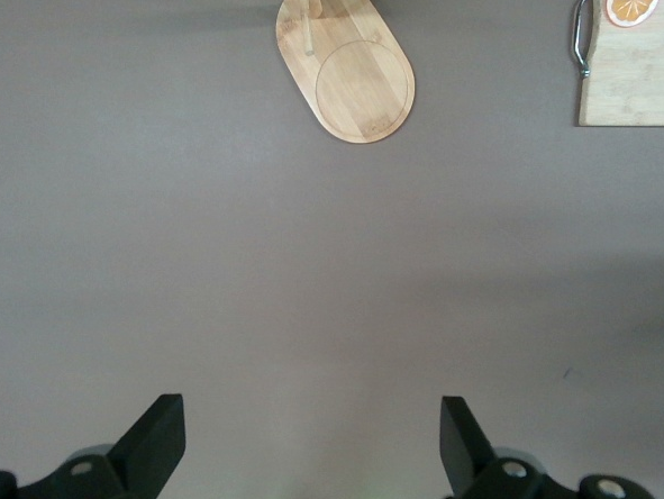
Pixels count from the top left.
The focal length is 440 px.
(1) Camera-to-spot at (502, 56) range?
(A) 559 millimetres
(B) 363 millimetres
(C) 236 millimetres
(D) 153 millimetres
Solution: (A)
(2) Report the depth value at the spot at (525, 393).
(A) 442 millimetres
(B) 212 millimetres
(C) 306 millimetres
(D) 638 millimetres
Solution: (D)
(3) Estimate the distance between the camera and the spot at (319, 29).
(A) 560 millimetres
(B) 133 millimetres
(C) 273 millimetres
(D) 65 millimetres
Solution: (A)
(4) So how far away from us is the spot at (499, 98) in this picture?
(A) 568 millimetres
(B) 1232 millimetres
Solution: (A)
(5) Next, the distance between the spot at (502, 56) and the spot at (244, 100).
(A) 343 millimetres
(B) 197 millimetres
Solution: (A)
